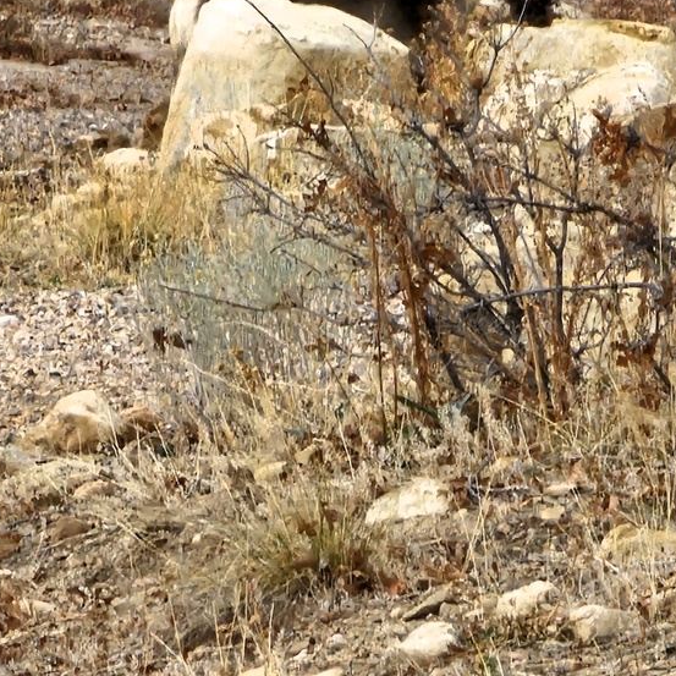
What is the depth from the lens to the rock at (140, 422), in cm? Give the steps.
Edges: (121, 420), (161, 420)
Real span across the line of sight ≈ 10.2 cm
Span in pixels = 161 - 121 = 40 px
Focal length ≈ 8260 px
Depth = focal length * real span / span in pixels = 8260 * 10.2 / 40 = 2106.3 cm
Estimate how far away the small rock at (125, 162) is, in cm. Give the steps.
Edges: (100, 165), (151, 156)
Real span across the line of sight ≈ 17.0 cm
Span in pixels = sqrt((151 - 100)^2 + (165 - 156)^2) = 52 px
Depth = focal length * real span / span in pixels = 8260 * 17.0 / 52 = 2700.4 cm
